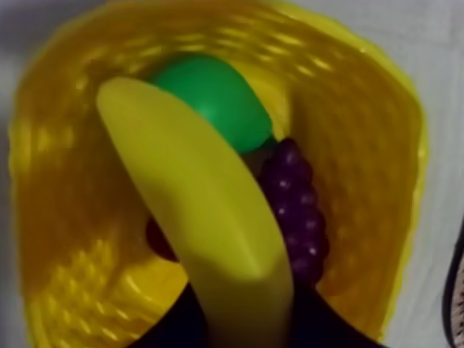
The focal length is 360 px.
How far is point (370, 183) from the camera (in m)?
0.188
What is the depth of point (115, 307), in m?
0.216
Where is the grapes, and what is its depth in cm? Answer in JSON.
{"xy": [298, 207], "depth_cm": 19.8}
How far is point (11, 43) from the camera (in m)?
0.227
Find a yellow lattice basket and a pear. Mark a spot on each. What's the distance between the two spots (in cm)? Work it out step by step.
Yellow lattice basket: at (367, 177), depth ≈ 19.0 cm
Pear: at (209, 97), depth ≈ 19.2 cm
Difference across the image ≈ 9.7 cm
Depth difference = 19.2 - 19.0 = 0.2 cm
Total distance = sqrt(difference across the image^2 + depth difference^2) = sqrt(9.7^2 + 0.2^2) = 9.7 cm
